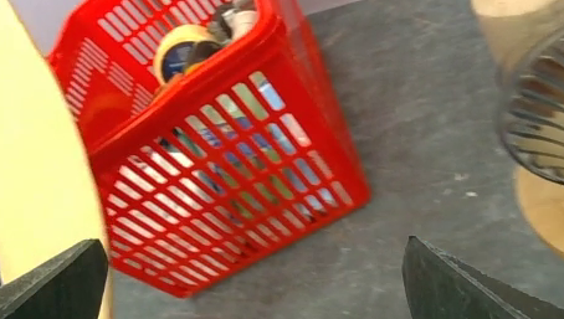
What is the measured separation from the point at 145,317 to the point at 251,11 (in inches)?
16.16

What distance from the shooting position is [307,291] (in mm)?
524

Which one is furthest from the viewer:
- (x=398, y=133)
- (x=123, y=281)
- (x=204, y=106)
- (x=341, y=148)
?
(x=123, y=281)

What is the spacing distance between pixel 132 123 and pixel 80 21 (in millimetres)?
438

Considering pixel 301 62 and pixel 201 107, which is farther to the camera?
pixel 301 62

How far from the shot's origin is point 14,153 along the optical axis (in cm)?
16.3

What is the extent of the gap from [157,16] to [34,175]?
2.240ft

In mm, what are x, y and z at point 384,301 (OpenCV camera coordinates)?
(90, 125, 468)

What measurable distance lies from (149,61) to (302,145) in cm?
45.6

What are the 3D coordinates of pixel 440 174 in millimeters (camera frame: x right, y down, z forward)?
(153, 15, 525)

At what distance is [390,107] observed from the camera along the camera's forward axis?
629 millimetres

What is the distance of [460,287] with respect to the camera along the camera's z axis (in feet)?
0.357

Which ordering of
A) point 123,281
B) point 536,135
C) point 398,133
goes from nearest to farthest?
1. point 536,135
2. point 398,133
3. point 123,281

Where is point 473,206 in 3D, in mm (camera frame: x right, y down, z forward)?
(170, 42, 480)

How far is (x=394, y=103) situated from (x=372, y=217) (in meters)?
0.158

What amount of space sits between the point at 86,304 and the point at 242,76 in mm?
285

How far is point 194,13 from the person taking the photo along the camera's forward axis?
2.637ft

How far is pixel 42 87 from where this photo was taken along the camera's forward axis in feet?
0.498

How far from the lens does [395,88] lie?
0.645 metres

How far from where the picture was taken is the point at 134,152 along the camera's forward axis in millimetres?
437

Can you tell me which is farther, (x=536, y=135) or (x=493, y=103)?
(x=493, y=103)

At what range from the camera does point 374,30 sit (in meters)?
0.750

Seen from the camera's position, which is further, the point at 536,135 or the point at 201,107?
the point at 201,107
